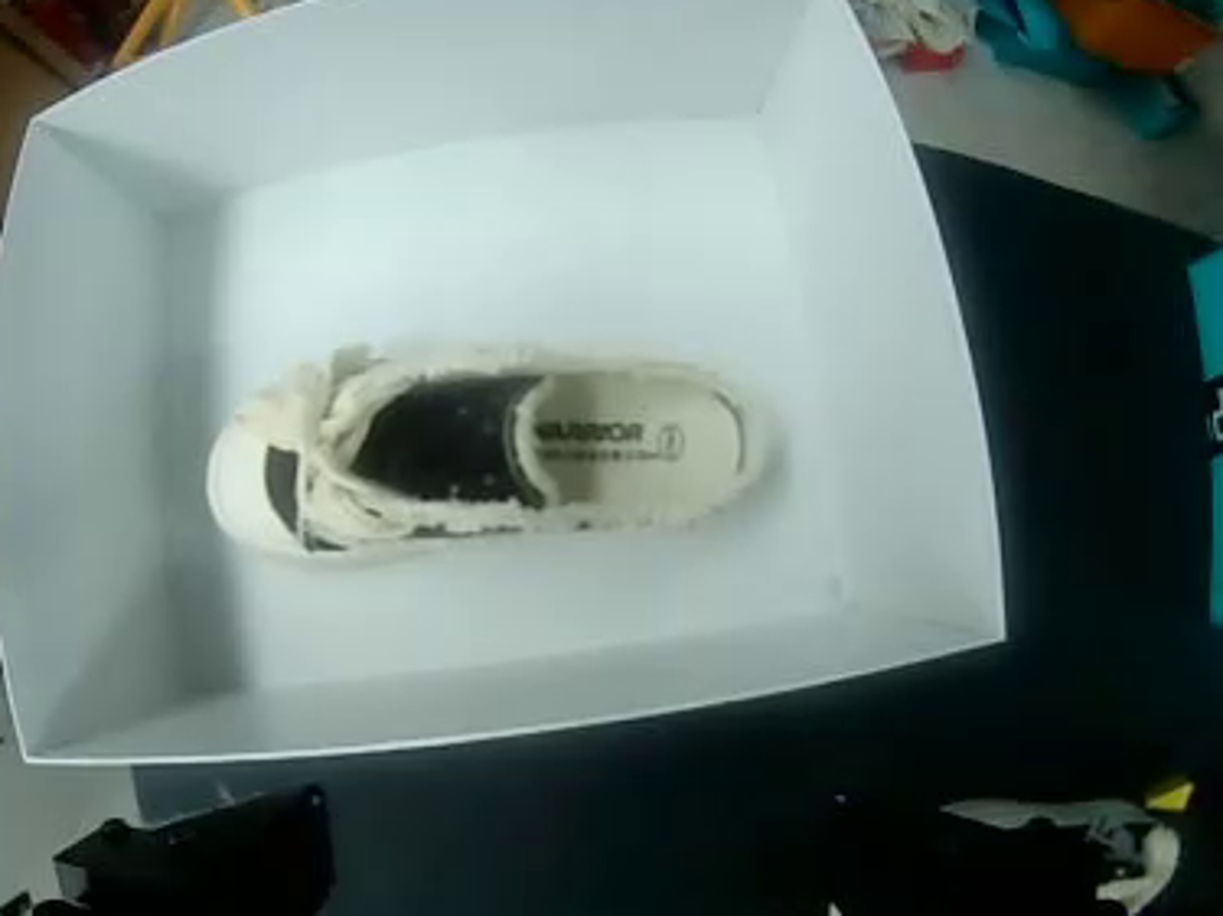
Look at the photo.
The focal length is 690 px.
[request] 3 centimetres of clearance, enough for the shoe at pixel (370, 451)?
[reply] No.
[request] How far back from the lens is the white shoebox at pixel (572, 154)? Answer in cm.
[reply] Depth: 34.0 centimetres.
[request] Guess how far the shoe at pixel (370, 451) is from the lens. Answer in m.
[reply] It's roughly 0.277 metres from the lens.
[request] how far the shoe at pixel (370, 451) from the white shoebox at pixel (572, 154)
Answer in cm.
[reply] The distance is about 20.8 centimetres.
